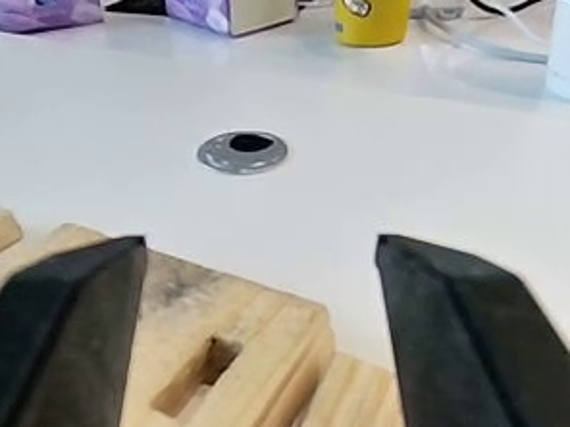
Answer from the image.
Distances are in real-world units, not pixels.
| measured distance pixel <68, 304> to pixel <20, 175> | 12 in. |
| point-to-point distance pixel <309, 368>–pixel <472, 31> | 19 in. |
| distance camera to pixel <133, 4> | 28 in. |
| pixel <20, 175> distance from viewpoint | 14 in. |
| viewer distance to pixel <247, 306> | 8 in. |
